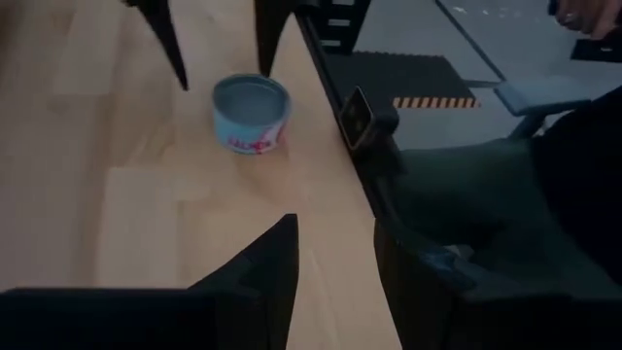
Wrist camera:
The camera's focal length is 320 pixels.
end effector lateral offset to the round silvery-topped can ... Left: 6.4 centimetres
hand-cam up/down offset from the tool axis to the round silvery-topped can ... Up: 2.8 centimetres
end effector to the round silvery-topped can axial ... 18.2 centimetres
